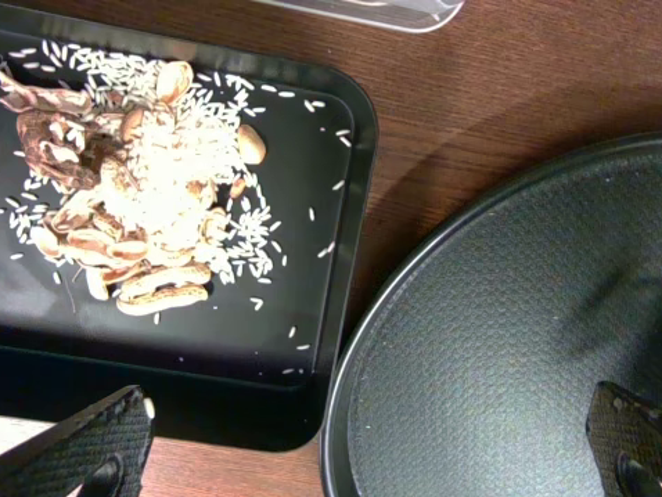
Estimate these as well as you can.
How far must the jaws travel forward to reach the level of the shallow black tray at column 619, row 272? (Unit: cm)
Depth-wise, along the approach, the shallow black tray at column 619, row 272 lies in front of the fingers by 14.7 cm.
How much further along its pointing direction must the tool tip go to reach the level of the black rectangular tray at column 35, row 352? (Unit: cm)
Measured along the approach axis, the fingertips are short of the black rectangular tray at column 35, row 352 by 13.0 cm.
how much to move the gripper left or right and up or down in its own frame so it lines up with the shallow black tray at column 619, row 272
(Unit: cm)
The in-plane displacement from the gripper axis to the shallow black tray at column 619, row 272 amounts to 13.7 cm to the right and 4.8 cm down.
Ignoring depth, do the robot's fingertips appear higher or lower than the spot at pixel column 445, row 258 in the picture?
The robot's fingertips are lower in the picture.
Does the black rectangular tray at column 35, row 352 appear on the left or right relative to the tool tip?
The black rectangular tray at column 35, row 352 lies to the gripper's left.
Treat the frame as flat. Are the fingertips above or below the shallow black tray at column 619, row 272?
In the frame, the fingertips are below the shallow black tray at column 619, row 272.
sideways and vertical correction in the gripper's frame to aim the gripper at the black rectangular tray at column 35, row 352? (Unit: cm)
To center the black rectangular tray at column 35, row 352 on the tool axis, the gripper moves 19.1 cm to the left and 9.0 cm down.
